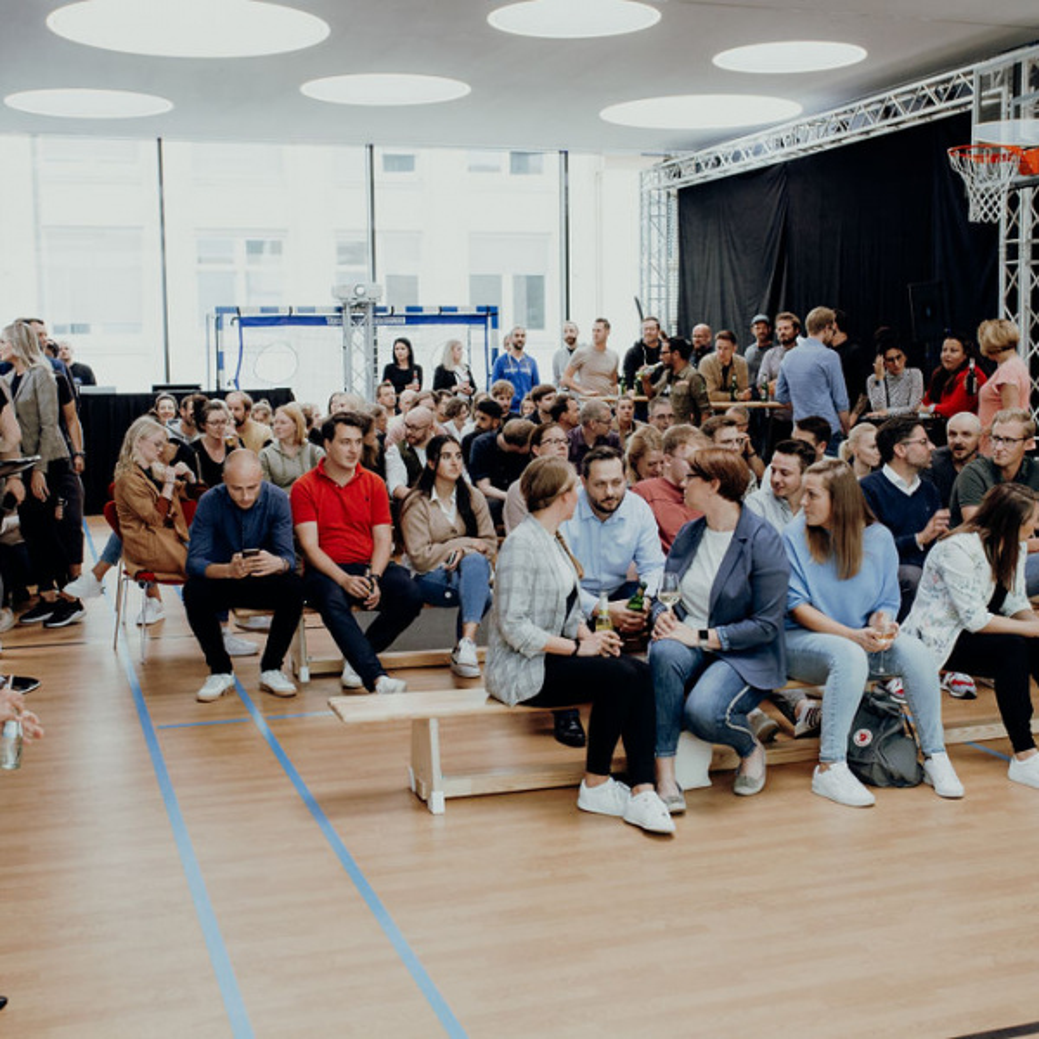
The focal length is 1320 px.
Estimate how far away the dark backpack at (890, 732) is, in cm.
463.3
